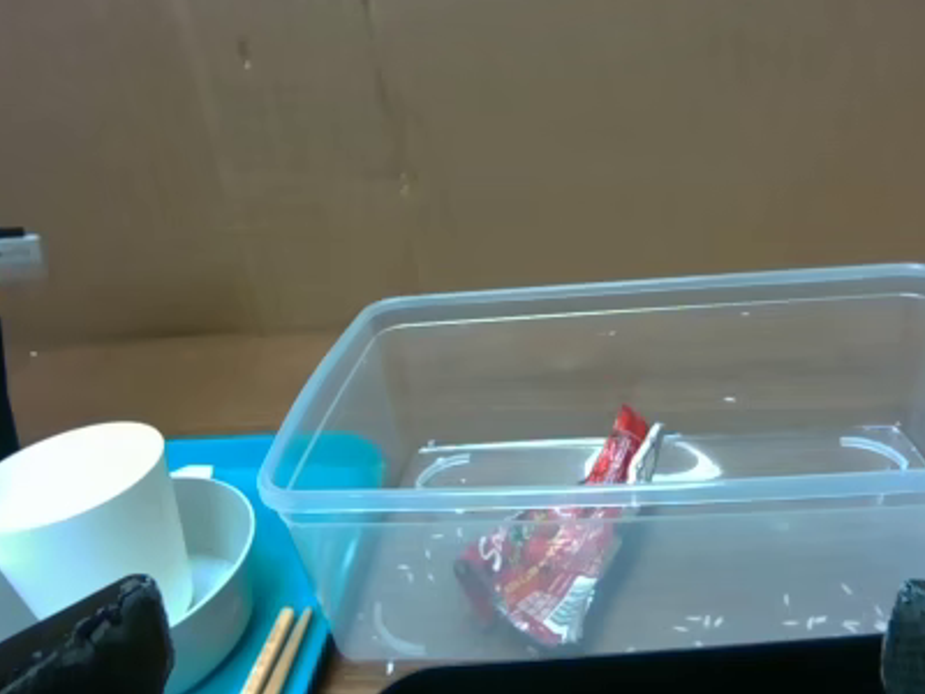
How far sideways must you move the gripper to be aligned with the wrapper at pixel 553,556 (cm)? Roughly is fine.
Right by 1 cm
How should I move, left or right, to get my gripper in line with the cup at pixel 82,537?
Left
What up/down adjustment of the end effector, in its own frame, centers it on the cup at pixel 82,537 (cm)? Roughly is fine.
Down by 12 cm
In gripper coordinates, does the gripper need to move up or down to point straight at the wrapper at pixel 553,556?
Down
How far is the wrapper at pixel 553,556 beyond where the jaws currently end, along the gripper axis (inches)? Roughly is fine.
Approx. 6 in
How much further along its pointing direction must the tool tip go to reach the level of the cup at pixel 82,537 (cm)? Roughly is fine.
Approx. 16 cm
